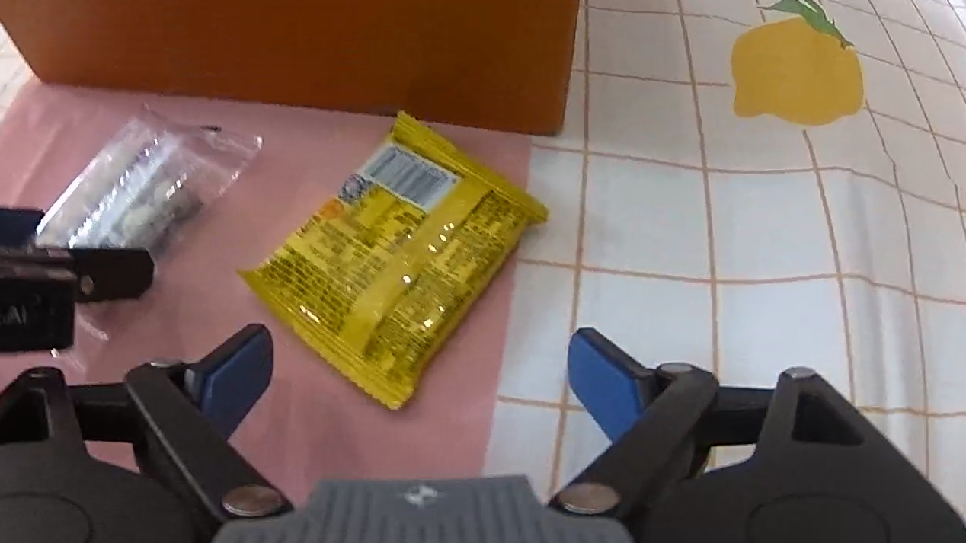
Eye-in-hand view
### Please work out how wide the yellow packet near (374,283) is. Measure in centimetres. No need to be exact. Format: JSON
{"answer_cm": 8}

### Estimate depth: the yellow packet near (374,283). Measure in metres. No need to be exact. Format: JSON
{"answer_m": 0.17}

